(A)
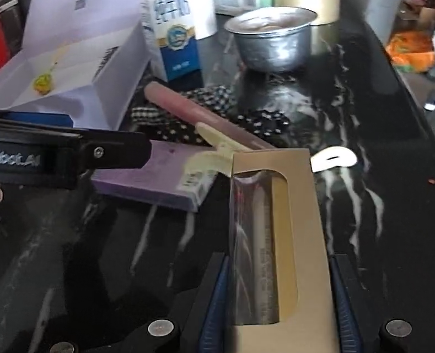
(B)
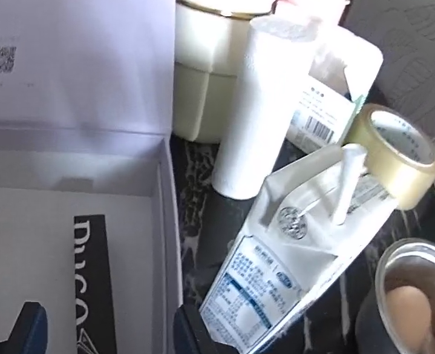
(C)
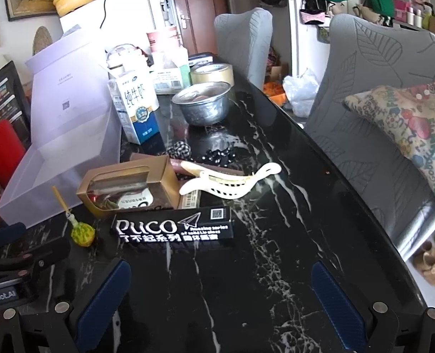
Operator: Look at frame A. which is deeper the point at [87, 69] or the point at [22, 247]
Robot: The point at [87, 69]
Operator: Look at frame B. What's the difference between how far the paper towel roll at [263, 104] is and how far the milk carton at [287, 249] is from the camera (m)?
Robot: About 0.107m
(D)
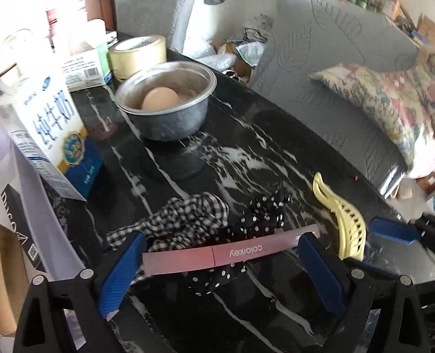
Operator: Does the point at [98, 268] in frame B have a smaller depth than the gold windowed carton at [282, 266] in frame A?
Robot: No
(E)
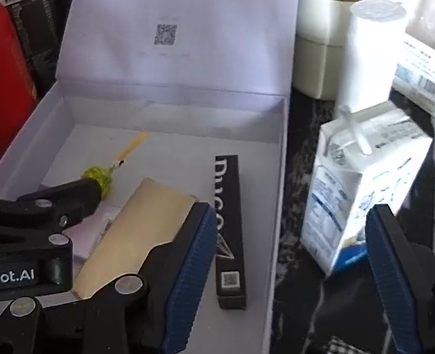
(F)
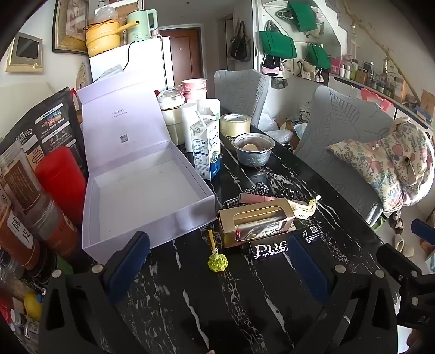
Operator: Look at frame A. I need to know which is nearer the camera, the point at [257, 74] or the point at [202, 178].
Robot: The point at [202, 178]
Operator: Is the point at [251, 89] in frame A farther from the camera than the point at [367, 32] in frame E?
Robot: Yes
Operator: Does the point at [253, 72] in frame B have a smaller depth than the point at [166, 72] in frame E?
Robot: Yes
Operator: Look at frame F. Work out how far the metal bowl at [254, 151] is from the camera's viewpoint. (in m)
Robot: About 0.342m
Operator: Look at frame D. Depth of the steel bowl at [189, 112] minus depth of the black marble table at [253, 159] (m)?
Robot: About -0.032m
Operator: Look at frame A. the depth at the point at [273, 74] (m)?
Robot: About 0.348m
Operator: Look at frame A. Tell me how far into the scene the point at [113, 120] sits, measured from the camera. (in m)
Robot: About 0.312m
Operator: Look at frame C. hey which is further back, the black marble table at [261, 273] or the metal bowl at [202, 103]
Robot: The metal bowl
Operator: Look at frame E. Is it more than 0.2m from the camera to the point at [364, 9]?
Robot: Yes
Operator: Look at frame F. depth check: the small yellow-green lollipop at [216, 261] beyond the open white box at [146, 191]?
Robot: No
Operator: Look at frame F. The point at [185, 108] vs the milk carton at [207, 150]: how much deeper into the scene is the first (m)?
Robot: About 0.060m
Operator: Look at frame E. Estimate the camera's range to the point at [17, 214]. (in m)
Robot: About 0.123m
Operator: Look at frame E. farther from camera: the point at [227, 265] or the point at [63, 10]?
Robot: The point at [63, 10]
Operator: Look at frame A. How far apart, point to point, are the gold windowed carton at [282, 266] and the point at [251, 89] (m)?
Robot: About 0.256m
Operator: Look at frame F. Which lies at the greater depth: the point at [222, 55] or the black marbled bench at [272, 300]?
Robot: The point at [222, 55]
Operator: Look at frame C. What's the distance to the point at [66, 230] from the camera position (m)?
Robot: About 0.234m
